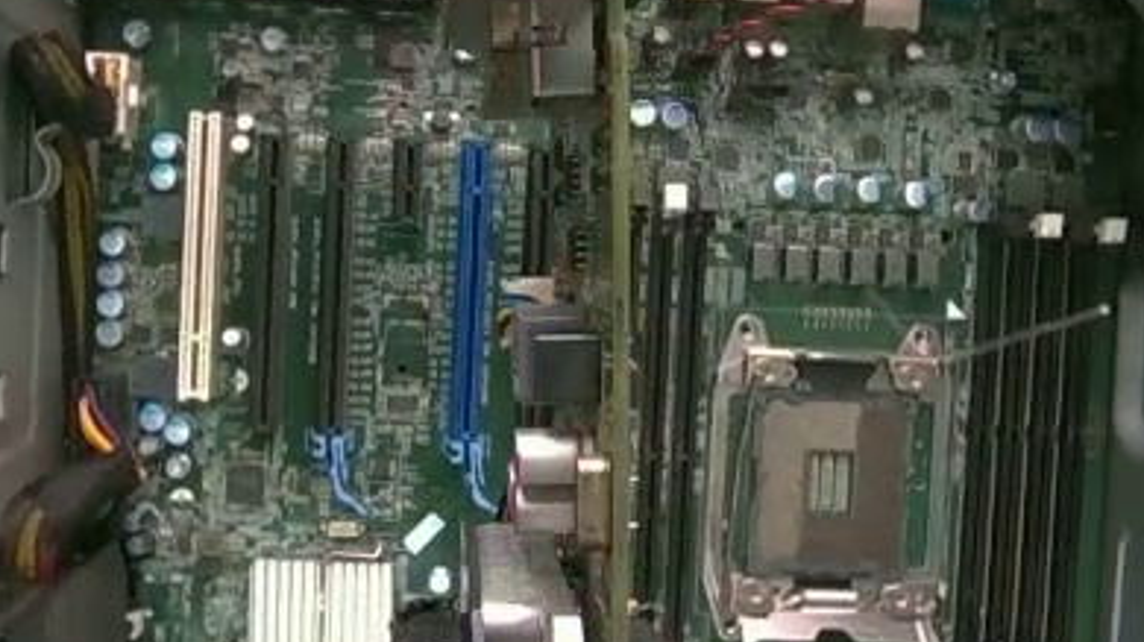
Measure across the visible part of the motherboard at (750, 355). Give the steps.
True size ~ 31.8 cm
Edges: (98, 331), (1106, 369)
Apparent size = sqrt((1106 - 98)**2 + (369 - 331)**2) = 1009 px
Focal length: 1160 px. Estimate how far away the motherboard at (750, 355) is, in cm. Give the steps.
Distance from the camera = focal length * true size / apparent size = 1160 * 31.8 / 1009 = 36.6 cm
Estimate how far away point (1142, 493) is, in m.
0.355
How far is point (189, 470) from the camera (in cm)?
35.7
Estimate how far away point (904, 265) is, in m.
0.362
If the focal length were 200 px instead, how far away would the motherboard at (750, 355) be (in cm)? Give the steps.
Distance from the camera = focal length * true size / apparent size = 200 * 31.8 / 1009 = 6.3 cm
